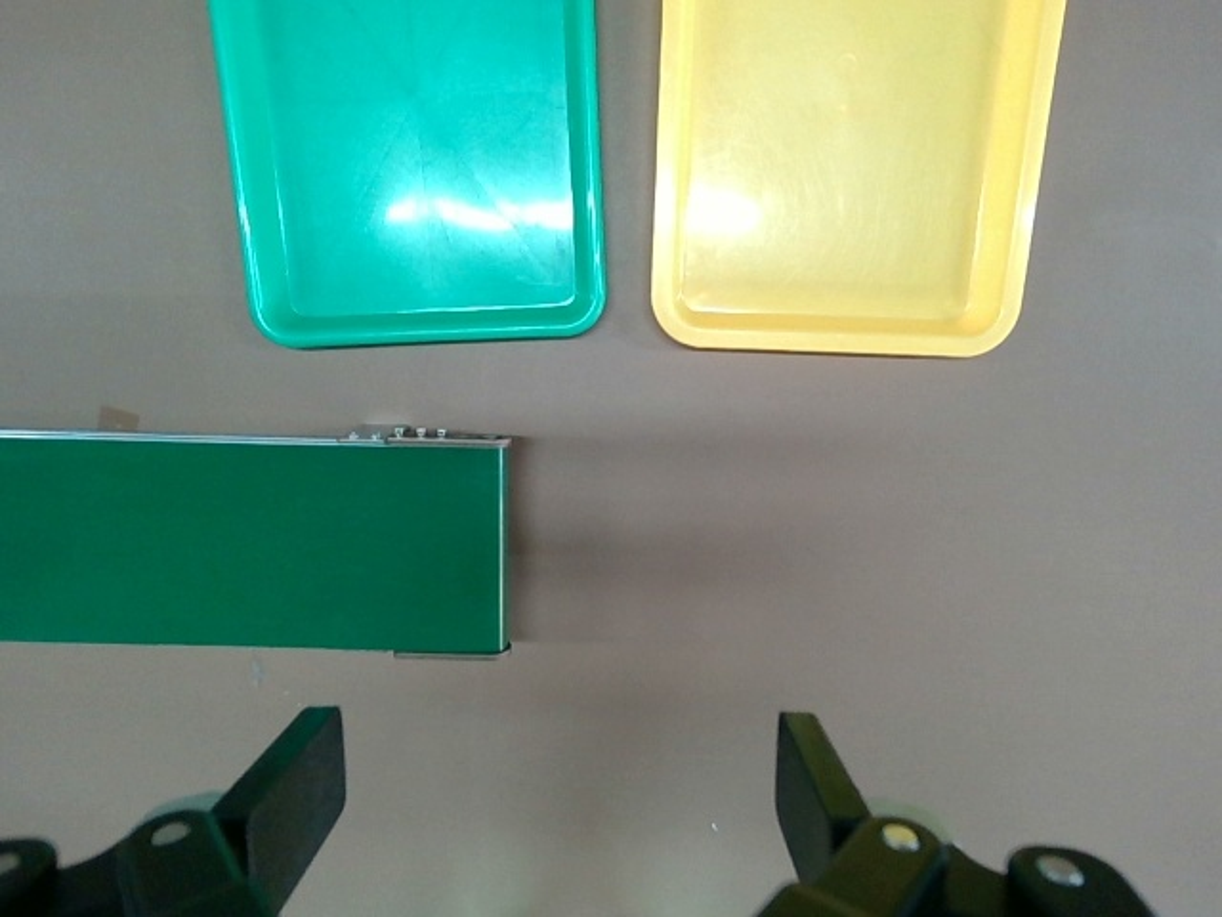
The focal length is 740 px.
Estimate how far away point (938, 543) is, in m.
0.59
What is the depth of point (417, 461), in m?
0.50
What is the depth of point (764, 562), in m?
0.59
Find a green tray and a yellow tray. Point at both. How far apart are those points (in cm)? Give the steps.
Green tray: at (413, 138), depth ≈ 52.2 cm
Yellow tray: at (850, 144), depth ≈ 52.5 cm
Offset in the image plane ≈ 31.1 cm
Depth offset = 52.5 − 52.2 = 0.3 cm
Total distance = √(offset in the image plane² + depth offset²) = √(31.1² + 0.3²) = 31.1 cm
